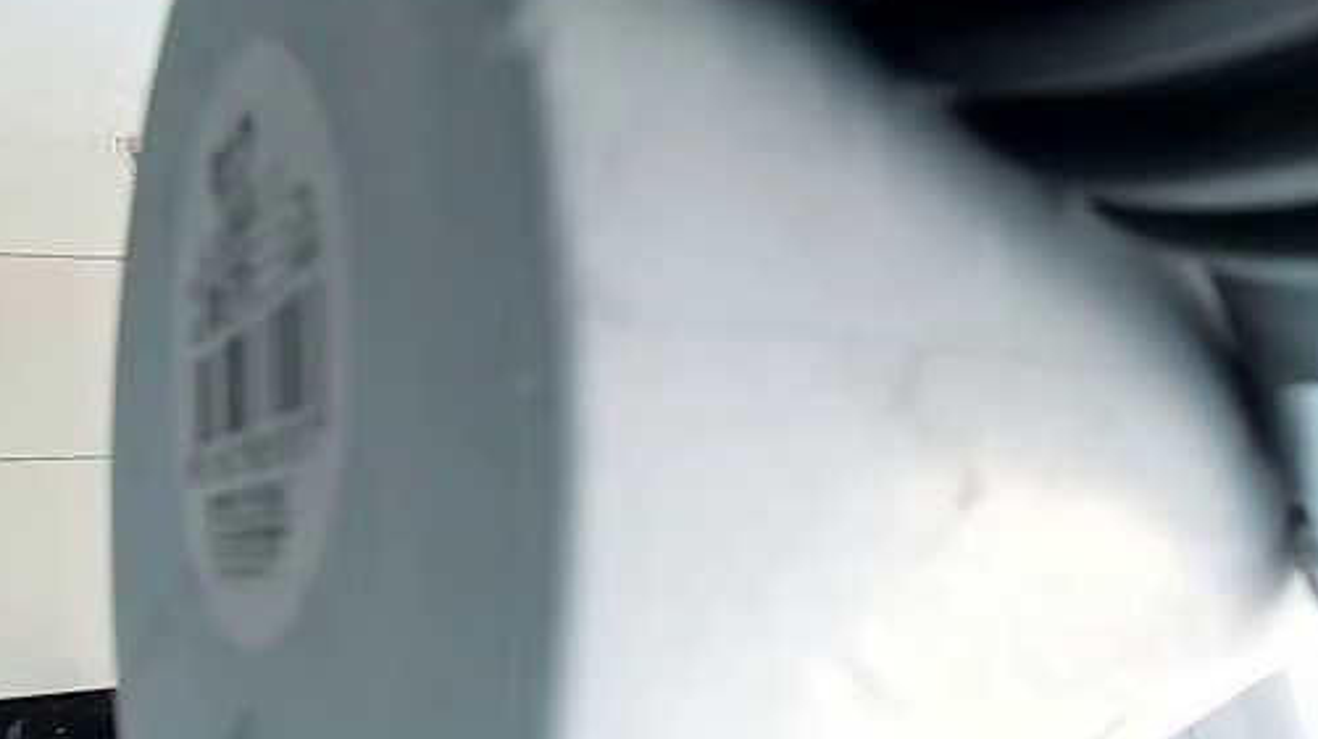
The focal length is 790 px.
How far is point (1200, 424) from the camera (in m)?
0.066
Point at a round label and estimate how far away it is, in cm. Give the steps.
Location: (261, 227)
Opposite edges: (261, 43), (261, 645)
Size in pixels = 645 - 43 = 602 px
Actual size ~ 4.9 cm
Depth = focal length * actual size / size in pixels = 790 * 4.9 / 602 = 6.4 cm
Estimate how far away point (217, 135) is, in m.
0.070
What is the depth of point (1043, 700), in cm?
6.6
